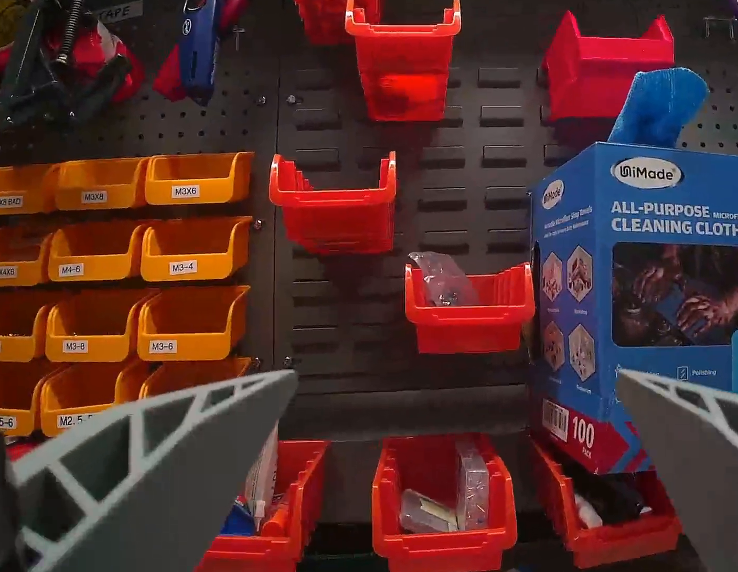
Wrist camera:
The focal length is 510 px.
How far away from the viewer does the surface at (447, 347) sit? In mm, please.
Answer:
Roughly 420 mm.
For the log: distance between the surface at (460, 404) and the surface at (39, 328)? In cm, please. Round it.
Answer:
roughly 45 cm
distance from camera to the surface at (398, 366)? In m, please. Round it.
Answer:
I'd estimate 0.56 m.
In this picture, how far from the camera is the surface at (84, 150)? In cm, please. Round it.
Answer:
Depth: 62 cm.
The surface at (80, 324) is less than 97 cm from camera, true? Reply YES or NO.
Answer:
YES
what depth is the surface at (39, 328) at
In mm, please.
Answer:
Approximately 525 mm.
